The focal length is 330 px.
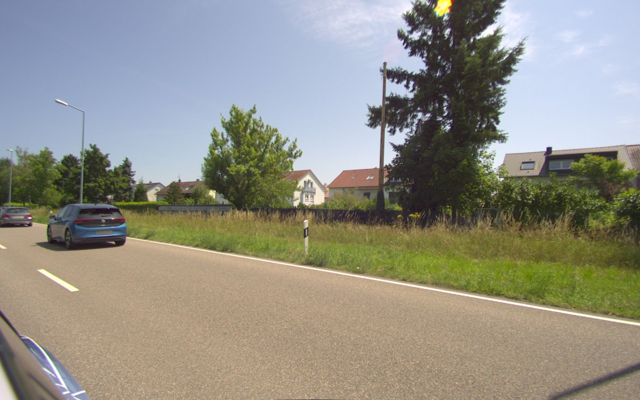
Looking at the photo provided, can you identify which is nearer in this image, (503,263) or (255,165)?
(503,263)

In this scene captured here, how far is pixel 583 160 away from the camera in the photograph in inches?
1518

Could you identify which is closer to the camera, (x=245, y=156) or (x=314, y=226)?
(x=314, y=226)

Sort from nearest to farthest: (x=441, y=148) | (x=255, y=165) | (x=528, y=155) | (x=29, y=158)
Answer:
(x=441, y=148) → (x=255, y=165) → (x=528, y=155) → (x=29, y=158)

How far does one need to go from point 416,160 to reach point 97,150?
46220mm

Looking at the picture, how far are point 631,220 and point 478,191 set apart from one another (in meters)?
6.09

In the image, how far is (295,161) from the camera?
32954 millimetres

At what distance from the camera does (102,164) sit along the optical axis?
4743cm

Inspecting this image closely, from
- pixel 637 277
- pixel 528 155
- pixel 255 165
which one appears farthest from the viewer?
pixel 528 155

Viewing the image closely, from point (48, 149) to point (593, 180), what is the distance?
8554 cm

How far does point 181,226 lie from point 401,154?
15.2m

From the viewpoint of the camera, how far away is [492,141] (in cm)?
1989

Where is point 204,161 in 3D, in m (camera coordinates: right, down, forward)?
(-11.02, -3.60, 33.14)

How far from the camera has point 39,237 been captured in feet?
53.1

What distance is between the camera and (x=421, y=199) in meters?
19.8

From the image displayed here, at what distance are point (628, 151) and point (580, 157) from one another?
554 cm

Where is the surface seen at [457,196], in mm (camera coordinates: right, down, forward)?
(7906, -140, 18470)

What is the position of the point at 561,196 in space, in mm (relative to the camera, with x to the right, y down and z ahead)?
(10875, -91, 14675)

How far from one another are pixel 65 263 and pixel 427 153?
16.3 metres

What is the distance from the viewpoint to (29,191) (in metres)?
63.7

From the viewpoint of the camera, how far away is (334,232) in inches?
518

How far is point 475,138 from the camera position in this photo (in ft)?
61.0
